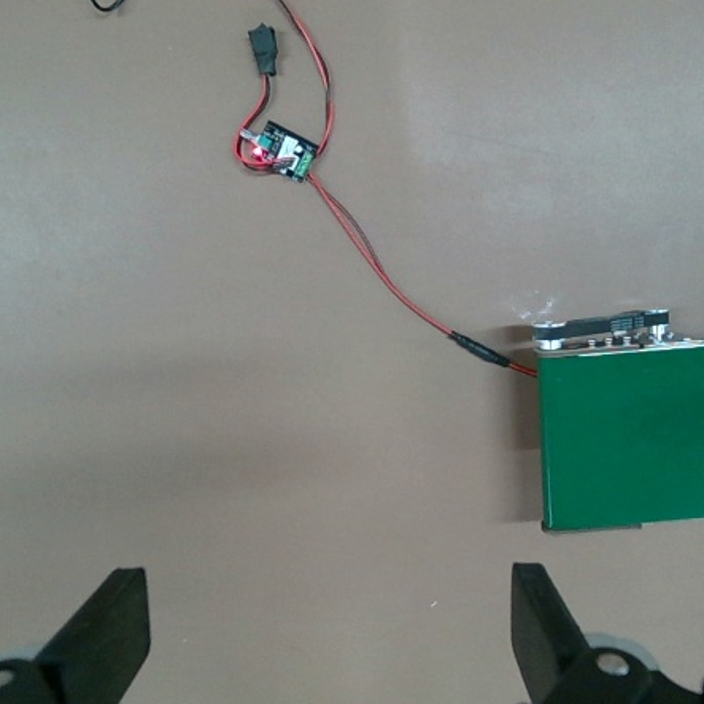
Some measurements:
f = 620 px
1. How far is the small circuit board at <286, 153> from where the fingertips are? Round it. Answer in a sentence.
The straight-line distance between the gripper tips and the small circuit board at <286, 153> is 43 centimetres.
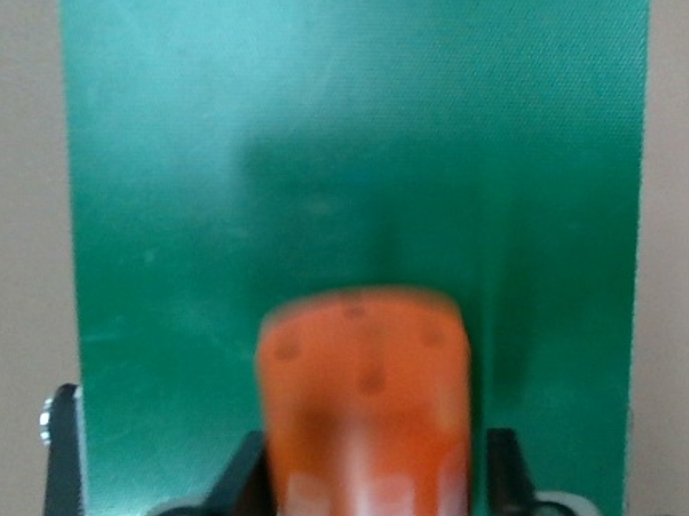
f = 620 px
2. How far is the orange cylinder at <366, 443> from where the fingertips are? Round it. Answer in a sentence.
The straight-line distance between the gripper tips and the orange cylinder at <366, 443> is 5 centimetres.
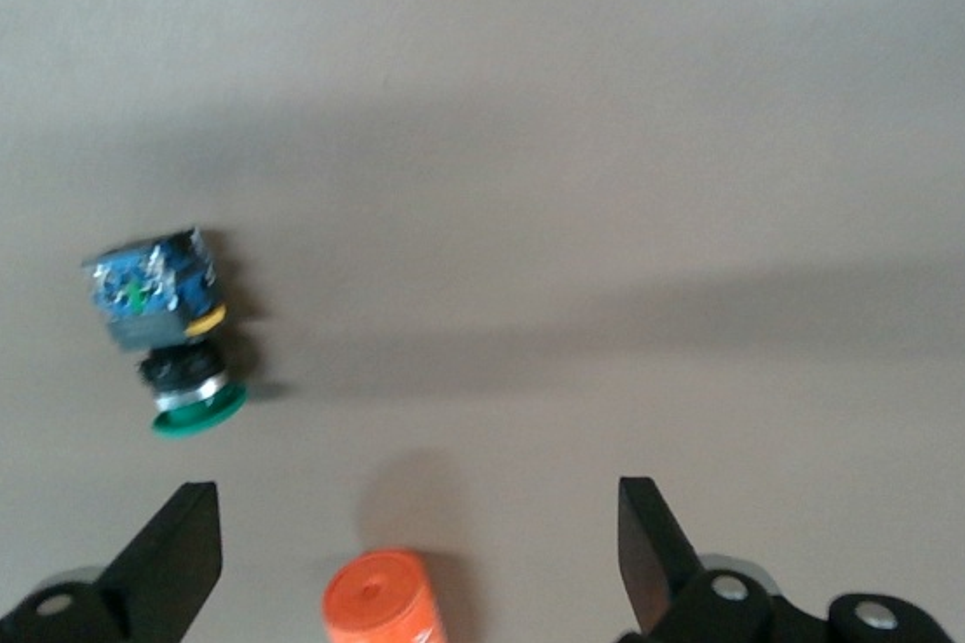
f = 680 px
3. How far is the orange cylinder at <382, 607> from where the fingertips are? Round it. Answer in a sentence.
The straight-line distance between the gripper tips and the orange cylinder at <382, 607> is 16 centimetres.
